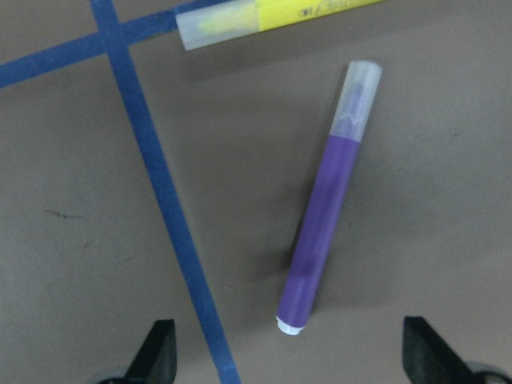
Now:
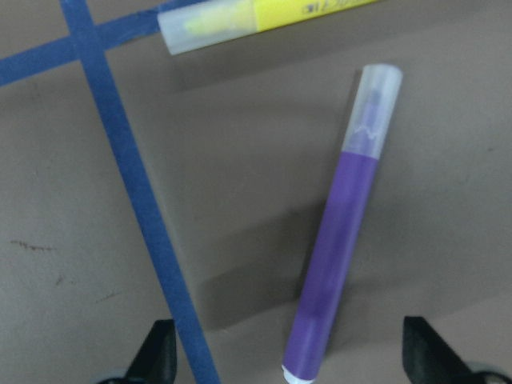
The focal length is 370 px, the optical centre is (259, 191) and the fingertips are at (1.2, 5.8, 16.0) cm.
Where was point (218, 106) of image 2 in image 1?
[225, 94]
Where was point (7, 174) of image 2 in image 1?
[42, 152]
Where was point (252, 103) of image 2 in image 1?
[254, 92]
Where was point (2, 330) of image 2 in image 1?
[36, 288]
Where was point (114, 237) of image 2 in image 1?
[134, 207]
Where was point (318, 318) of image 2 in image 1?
[307, 275]
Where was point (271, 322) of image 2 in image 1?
[267, 281]
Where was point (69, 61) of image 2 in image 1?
[97, 54]
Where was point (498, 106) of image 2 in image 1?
[463, 98]
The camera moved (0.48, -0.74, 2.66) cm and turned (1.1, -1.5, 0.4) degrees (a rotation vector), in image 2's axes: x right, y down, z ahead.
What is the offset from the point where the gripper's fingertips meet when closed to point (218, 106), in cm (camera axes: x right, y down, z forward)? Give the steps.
In image 1: (225, 94)
Lens distortion: small, but the parallax is too slight for a reliable depth
Depth: about 15.1 cm
Right of the camera = (x - centre x) * depth / focal length = (218 - 259) * 15.1 / 370 = -1.7 cm
Down from the camera = (y - centre y) * depth / focal length = (106 - 191) * 15.1 / 370 = -3.5 cm
Offset = (right, down, depth) - fingertips = (-1.7, -3.5, 15.1) - (1.2, 5.8, 16.0) = (-2.9, -9.3, -0.9) cm
Would the fingertips close on that exact spot? no
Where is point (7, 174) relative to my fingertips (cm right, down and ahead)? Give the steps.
In image 1: (42, 152)
Lens distortion: small
With the camera's turn undone = (42, 152) rotated by (-1.1, 1.5, -0.4) degrees = (55, 161)
Disparity in x = 55 - 7 = 48 px
Pixels from centre = 55 - 259 = -204 px
Depth = (focal length * move right - pixels from centre * move ahead) / disparity = (370 * 0.48 - (-204) * 2.66) / 48 = (177.6 - (-542.64)) / 48 = 720.24 / 48 = 15.0 cm
Right of the camera = (x - centre x) * depth / focal length = (7 - 259) * 15.0 / 370 = -10.2 cm
Down from the camera = (y - centre y) * depth / focal length = (174 - 191) * 15.0 / 370 = -0.7 cm
Offset = (right, down, depth) - fingertips = (-10.2, -0.7, 15.0) - (1.2, 5.8, 16.0) = (-11.4, -6.5, -1.0) cm
Would the fingertips close on that exact spot? no
